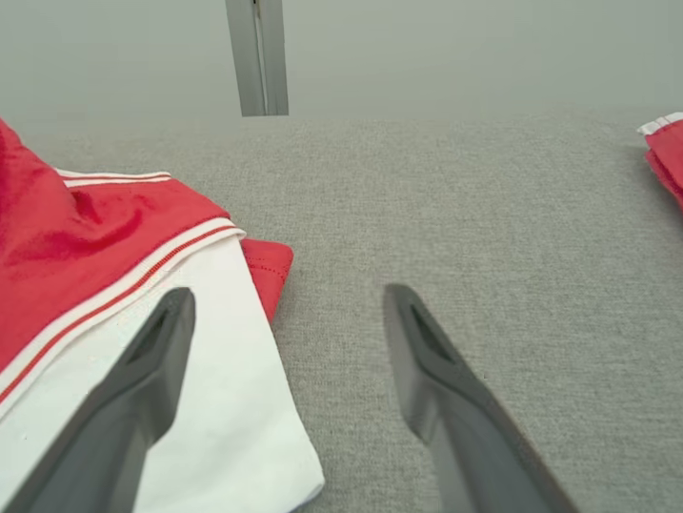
<question>What's the additional depth of the spot at [585, 268] compared with the spot at [667, 483] in millimetres? No need to be exact.</question>
<answer>78 millimetres</answer>
<question>checking depth order, the spot at [436, 381] or the spot at [213, 300] nearer the camera?</question>
<answer>The spot at [436, 381]</answer>
<question>How much distance separates the camera from the spot at [8, 397] in millimetres? No need to be exact.</question>
<answer>154 millimetres</answer>
